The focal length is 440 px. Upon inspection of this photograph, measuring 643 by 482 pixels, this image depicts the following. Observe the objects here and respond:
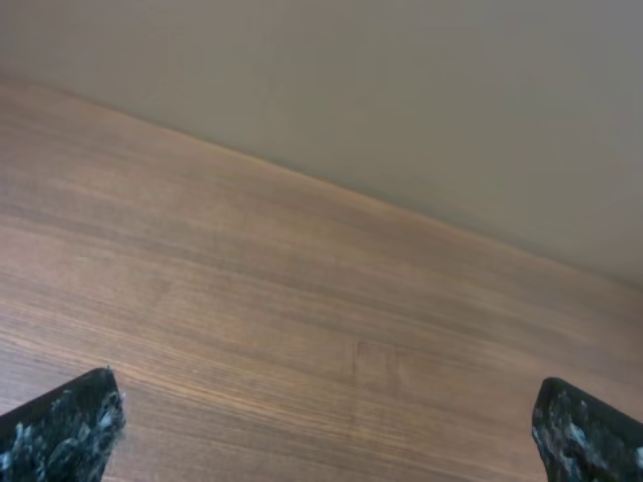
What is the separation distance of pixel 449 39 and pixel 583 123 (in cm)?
20.9

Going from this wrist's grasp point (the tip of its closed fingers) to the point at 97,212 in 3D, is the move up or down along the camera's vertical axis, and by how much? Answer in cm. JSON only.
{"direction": "up", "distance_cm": 6.1}

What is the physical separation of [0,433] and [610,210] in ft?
2.354

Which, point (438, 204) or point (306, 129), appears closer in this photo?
point (306, 129)

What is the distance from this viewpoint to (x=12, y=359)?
268mm

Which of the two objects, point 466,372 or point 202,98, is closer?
point 466,372

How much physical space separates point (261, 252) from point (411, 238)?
21.5cm

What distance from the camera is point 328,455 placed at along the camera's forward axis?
281 millimetres

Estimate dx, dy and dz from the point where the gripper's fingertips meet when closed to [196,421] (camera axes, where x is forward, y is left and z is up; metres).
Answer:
(0.177, 0.080, -0.079)

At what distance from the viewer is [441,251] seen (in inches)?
21.87

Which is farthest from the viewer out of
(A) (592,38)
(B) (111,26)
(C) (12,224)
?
(B) (111,26)

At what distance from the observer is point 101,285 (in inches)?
13.21

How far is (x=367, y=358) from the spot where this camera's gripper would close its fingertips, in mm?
278

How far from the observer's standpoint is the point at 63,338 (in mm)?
290

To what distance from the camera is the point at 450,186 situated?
0.613 metres

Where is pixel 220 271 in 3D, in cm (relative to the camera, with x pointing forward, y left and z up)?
(39.3, 9.1, -2.7)

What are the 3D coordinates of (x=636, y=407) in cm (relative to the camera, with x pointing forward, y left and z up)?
(42.0, -31.5, -16.7)

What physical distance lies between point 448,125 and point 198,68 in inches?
13.00

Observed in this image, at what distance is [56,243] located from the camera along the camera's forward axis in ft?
1.173

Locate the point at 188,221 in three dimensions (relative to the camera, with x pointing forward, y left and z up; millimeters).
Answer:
(437, 133, 19)

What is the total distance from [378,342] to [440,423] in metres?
0.084

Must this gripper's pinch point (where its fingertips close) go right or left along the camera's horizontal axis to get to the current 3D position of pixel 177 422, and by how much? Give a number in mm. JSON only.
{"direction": "left", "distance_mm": 90}

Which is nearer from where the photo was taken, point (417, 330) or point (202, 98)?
point (417, 330)

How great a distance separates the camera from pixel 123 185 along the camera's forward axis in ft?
1.482

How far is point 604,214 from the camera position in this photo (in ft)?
2.012

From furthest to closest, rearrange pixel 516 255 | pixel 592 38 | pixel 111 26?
pixel 516 255 → pixel 111 26 → pixel 592 38

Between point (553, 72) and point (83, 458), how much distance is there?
60.1cm
